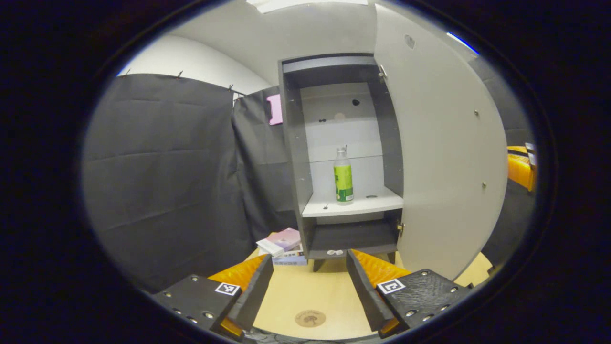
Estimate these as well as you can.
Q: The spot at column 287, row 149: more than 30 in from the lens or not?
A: No.
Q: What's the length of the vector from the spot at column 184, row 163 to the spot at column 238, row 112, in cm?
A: Approx. 75.8 cm.
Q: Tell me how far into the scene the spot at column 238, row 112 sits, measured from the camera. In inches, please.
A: Approx. 48.2 in.
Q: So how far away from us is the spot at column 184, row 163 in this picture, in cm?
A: Approx. 75.0 cm.
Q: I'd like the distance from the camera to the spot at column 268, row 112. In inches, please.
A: Approx. 47.9 in.
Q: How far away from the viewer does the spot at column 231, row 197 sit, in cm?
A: Approx. 106.6 cm.
